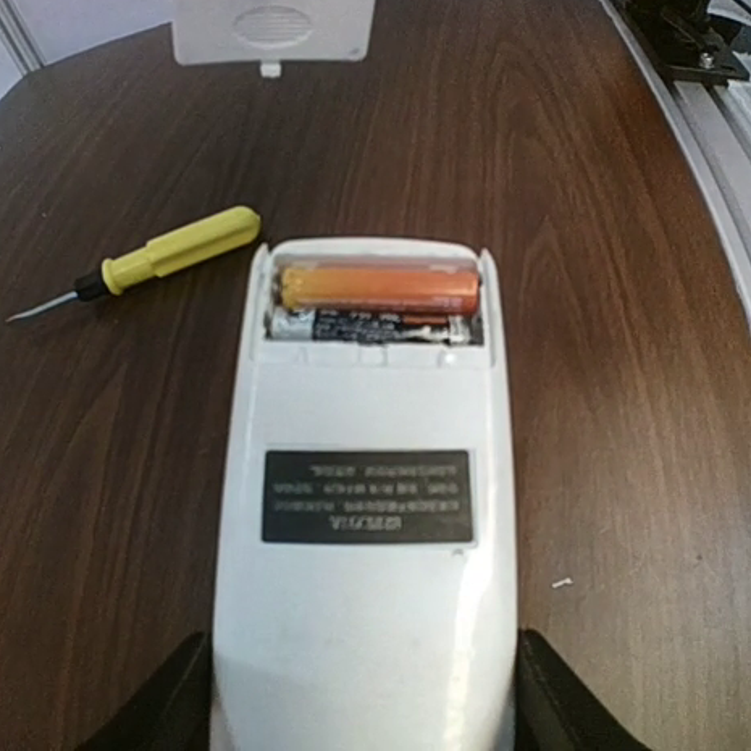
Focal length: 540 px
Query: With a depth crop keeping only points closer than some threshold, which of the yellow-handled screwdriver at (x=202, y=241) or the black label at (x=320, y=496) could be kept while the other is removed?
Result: the black label
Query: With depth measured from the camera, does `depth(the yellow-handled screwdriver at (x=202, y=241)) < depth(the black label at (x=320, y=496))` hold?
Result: no
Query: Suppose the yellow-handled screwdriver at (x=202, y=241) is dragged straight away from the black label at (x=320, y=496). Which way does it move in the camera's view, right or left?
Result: left
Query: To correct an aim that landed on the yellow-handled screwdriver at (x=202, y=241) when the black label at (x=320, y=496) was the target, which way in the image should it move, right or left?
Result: right
